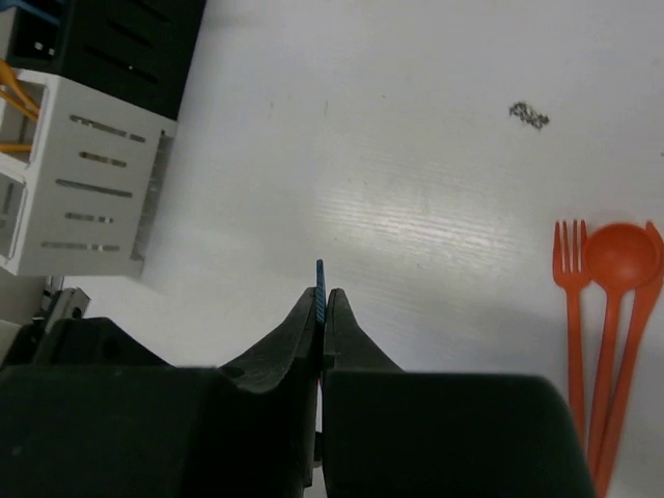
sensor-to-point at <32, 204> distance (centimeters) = 37
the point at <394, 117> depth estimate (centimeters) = 35
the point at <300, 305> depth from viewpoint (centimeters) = 12
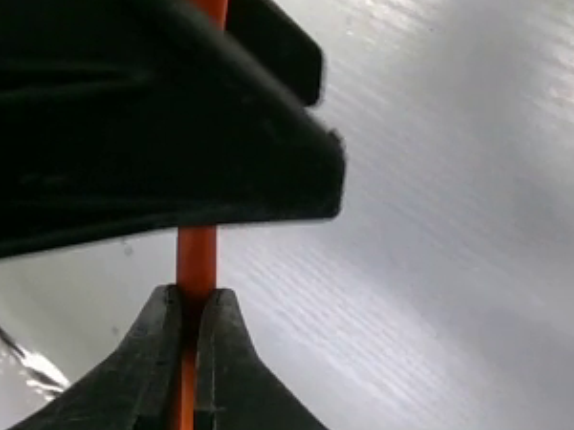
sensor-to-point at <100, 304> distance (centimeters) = 35
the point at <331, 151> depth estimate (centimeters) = 12
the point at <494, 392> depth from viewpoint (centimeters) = 27
